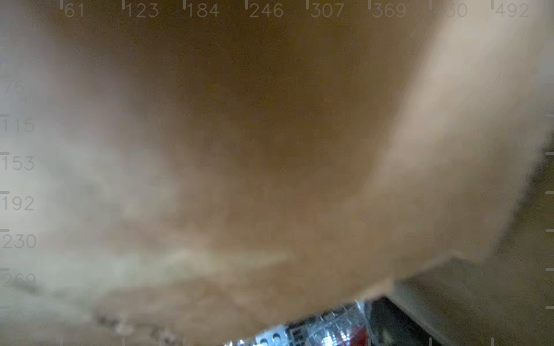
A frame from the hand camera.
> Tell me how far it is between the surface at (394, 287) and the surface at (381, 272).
0.2 inches
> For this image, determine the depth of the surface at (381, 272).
2.2 inches
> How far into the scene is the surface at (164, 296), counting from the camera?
1.9 inches
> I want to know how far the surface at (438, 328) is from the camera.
2.6 inches
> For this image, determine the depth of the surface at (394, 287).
2.2 inches
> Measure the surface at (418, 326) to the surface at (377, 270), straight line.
1.1 inches
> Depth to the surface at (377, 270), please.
2.2 inches
